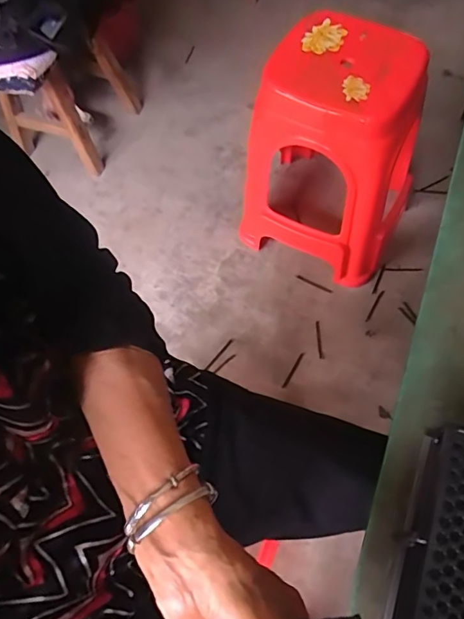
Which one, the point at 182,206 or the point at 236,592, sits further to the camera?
the point at 182,206

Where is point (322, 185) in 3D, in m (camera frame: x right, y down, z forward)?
(0.275, -0.368, 1.347)

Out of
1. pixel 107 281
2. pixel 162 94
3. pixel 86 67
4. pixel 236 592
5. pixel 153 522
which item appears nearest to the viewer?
pixel 236 592

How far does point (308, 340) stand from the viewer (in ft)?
3.757

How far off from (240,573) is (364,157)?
2.743ft

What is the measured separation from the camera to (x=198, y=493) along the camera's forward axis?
28.7cm

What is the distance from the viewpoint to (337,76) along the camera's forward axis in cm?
89.5

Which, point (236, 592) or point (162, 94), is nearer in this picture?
point (236, 592)

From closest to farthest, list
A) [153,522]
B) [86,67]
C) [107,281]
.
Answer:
[153,522]
[107,281]
[86,67]

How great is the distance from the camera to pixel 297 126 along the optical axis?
0.907 metres

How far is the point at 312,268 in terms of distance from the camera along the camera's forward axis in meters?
1.176

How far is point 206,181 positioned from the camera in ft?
4.602

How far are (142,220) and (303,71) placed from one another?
649 millimetres

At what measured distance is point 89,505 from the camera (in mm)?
359

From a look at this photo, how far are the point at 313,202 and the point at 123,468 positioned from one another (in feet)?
3.854

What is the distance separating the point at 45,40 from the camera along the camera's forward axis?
1.086m

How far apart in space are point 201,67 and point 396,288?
3.652 ft

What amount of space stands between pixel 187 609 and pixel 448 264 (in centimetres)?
44.3

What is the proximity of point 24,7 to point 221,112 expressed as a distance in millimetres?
675

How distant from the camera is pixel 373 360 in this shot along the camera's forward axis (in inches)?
42.84

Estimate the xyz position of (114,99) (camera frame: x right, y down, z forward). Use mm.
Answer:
(-382, -698, 1603)

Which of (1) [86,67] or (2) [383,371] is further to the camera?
(1) [86,67]

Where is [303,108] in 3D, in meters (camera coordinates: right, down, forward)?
(0.141, -0.385, 0.878)
